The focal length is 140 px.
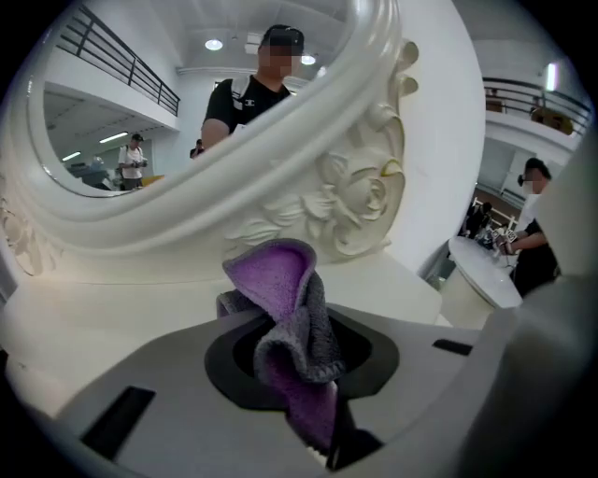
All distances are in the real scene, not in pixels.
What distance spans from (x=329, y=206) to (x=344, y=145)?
0.059 meters

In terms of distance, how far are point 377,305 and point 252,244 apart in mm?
149

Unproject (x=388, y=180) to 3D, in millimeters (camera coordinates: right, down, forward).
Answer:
(112, -71, 152)

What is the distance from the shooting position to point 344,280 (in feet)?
0.547

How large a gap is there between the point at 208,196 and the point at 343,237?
0.461ft

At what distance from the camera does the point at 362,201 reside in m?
0.134

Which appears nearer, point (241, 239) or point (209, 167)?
point (209, 167)

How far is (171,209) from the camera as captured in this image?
0.078 metres

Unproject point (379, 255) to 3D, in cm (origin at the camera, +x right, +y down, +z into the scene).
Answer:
(14.4, 3.2, 22.9)

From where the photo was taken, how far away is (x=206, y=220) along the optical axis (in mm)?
94

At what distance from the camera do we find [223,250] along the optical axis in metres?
0.120

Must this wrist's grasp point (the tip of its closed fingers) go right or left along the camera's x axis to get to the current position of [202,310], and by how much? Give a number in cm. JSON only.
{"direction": "left", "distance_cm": 9.6}

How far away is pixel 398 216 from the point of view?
0.873 ft

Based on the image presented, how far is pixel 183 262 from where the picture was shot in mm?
109

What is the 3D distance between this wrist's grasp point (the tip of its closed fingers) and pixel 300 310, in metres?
0.021

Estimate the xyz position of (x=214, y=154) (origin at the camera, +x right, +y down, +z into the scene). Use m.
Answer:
(-0.056, -0.055, 0.078)

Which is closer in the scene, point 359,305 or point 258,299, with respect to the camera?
point 258,299

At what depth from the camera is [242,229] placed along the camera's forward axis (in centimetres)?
11.7

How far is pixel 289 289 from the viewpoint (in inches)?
3.83

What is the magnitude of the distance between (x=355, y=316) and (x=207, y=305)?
12.6 cm

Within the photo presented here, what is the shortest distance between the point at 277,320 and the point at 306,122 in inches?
5.38

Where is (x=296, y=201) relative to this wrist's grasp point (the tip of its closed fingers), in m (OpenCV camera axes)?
(-0.010, -0.086, 0.014)

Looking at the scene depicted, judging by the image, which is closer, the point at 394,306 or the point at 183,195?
the point at 183,195

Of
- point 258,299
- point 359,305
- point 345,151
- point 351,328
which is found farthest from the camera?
point 359,305

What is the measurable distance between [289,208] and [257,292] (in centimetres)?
7.5

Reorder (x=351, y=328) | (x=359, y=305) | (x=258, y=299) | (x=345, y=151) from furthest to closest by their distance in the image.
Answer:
(x=359, y=305) → (x=345, y=151) → (x=258, y=299) → (x=351, y=328)

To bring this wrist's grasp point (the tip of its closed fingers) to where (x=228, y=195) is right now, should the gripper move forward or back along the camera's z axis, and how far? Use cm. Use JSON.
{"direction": "back", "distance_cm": 1.9}
